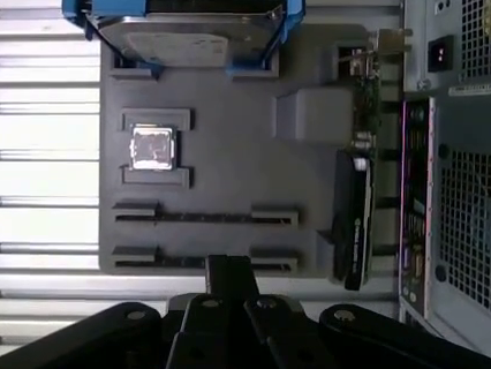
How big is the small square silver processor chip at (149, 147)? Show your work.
Physical span ≈ 3.6 cm
Endpoints: (129, 147), (175, 147)
Span in pixels = 175 − 129 = 46 px
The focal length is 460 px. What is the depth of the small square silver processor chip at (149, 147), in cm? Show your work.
Depth = focal length × physical span / span in pixels = 460 × 3.6 / 46 = 36.0 cm
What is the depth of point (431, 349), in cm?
9.3
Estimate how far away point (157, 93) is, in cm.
36.9
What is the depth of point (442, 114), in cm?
30.4
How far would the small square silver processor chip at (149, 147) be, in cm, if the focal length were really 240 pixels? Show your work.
Depth = focal length × physical span / span in pixels = 240 × 3.6 / 46 = 18.8 cm
